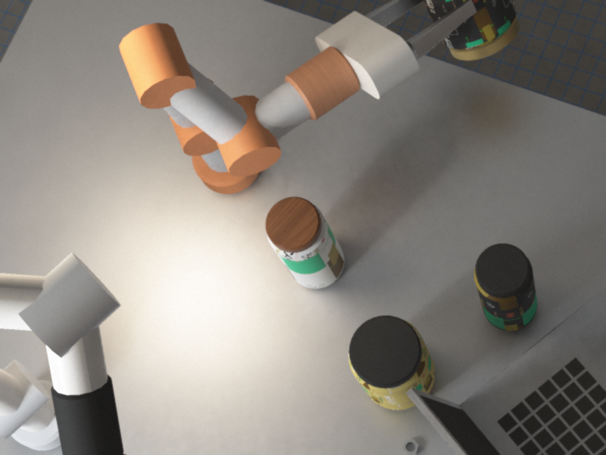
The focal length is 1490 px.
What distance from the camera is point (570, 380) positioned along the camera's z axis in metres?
1.622

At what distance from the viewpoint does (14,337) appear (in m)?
1.772

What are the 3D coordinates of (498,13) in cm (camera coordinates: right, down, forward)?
(20.8, -22.8, 159.6)

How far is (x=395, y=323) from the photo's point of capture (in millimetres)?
1566

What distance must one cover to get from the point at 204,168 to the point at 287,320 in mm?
204

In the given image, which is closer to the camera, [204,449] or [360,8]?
[204,449]

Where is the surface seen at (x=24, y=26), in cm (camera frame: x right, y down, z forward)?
(-35.4, -25.4, 189.8)

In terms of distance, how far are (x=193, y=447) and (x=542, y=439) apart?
0.391 m

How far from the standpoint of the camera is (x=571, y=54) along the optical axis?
2621 mm

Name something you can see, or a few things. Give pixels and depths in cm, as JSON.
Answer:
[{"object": "jar", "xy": [506, 287], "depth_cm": 152.5}]

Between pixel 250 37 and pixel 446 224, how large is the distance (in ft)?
1.133

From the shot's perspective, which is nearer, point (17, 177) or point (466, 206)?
point (466, 206)

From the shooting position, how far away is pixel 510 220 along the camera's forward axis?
5.586 feet

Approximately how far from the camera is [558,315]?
65.32 inches

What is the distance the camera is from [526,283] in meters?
1.533

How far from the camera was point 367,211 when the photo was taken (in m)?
1.737

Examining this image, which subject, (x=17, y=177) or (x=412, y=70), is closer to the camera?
(x=412, y=70)

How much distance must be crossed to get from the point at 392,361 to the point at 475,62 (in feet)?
3.927
